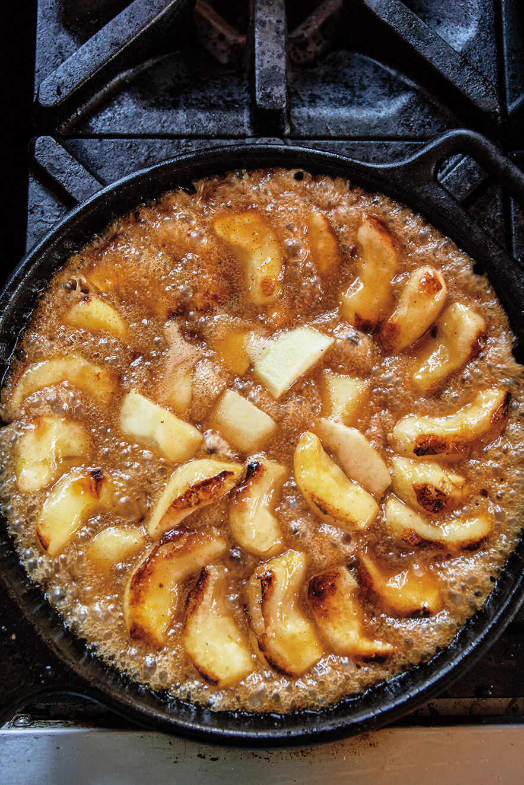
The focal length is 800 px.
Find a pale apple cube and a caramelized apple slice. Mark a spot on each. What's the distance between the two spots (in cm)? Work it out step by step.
Pale apple cube: pixel (158, 428), depth ≈ 43.0 cm
Caramelized apple slice: pixel (282, 615), depth ≈ 40.8 cm
Gap across the image ≈ 11.5 cm
Depth gap = 43.0 - 40.8 = 2.2 cm
Distance = √(gap across the image² + depth gap²) = √(11.5² + 2.2²) = 11.7 cm
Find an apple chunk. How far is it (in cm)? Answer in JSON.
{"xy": [215, 632], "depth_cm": 41.1}
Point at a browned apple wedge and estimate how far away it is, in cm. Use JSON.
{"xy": [165, 581], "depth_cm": 41.3}
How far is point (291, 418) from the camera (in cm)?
44.5
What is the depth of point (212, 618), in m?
0.414
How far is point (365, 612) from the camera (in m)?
0.429
